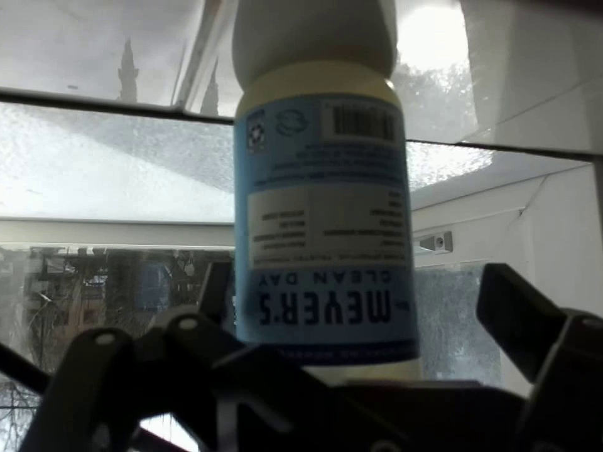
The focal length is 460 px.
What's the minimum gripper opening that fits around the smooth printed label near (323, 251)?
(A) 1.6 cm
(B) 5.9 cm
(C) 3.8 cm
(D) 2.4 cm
B
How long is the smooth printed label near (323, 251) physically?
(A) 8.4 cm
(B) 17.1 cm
A
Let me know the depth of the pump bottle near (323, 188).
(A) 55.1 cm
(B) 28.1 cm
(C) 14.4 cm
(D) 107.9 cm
C
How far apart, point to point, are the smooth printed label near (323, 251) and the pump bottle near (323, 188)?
2.0 cm
